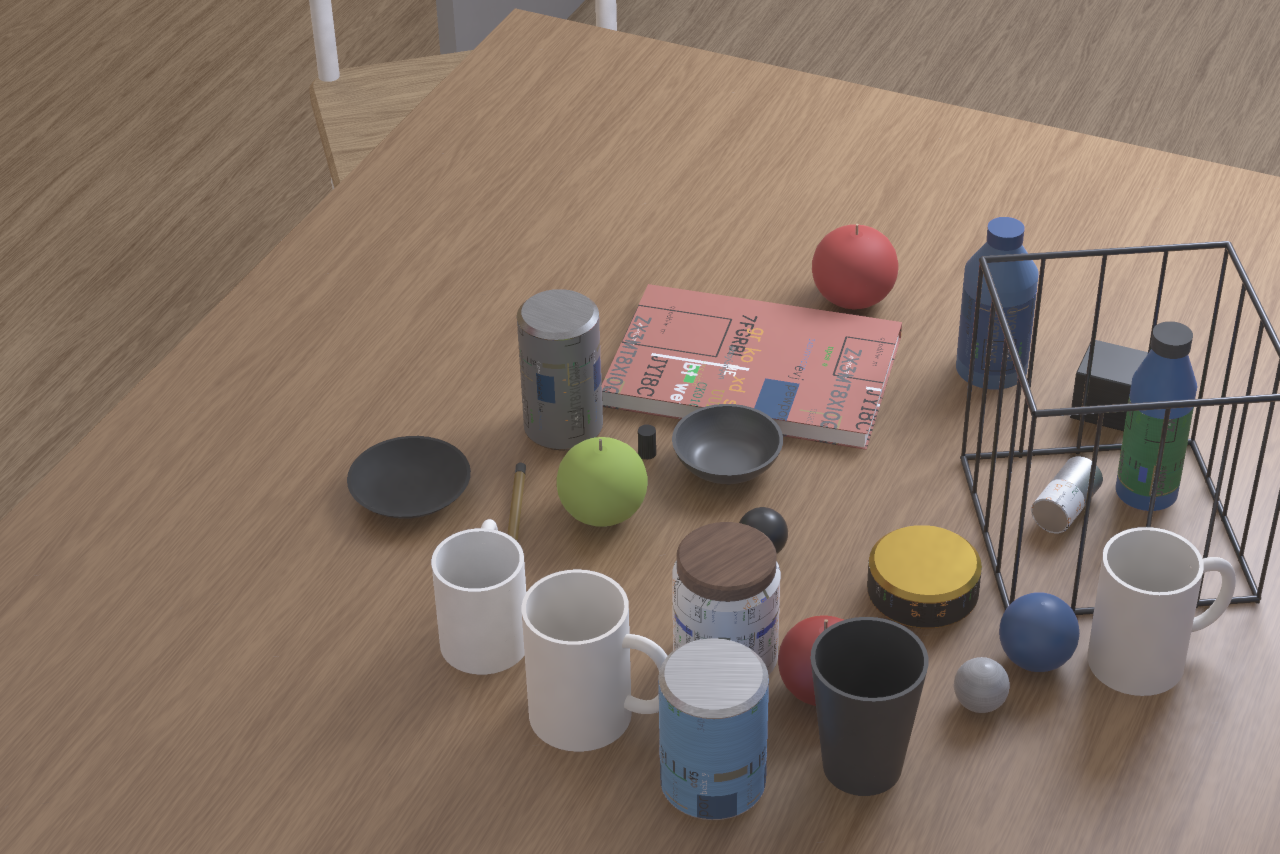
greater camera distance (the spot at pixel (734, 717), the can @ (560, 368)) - the can @ (560, 368)
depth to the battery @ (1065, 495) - 5.8 feet
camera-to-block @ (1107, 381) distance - 6.1 feet
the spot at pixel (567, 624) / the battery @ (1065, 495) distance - 1.4 feet
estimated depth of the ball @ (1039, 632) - 5.4 feet
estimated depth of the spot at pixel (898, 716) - 5.0 feet
